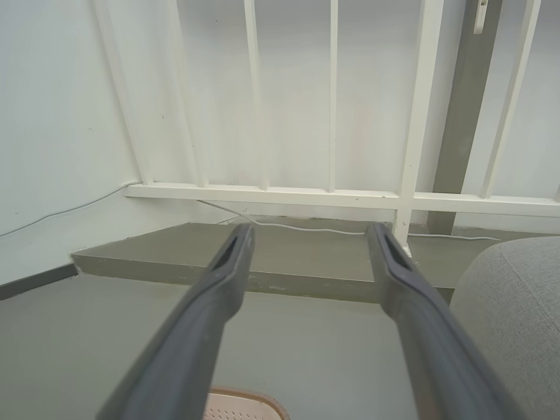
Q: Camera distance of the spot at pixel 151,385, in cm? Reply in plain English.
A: In this image, the depth of the spot at pixel 151,385 is roughly 5.6 cm.
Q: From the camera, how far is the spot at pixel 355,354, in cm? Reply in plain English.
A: The spot at pixel 355,354 lies at roughly 60.9 cm from the camera.
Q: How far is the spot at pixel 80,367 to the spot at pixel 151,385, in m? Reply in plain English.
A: The 3D distance between the spot at pixel 80,367 and the spot at pixel 151,385 comes to 0.775 m.
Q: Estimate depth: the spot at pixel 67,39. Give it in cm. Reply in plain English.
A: The range from the camera to the spot at pixel 67,39 is 73.4 cm.
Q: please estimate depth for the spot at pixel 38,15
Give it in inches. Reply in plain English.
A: The estimated depth of the spot at pixel 38,15 from the camera is 27.1 in.
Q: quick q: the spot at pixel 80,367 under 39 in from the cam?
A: Yes.
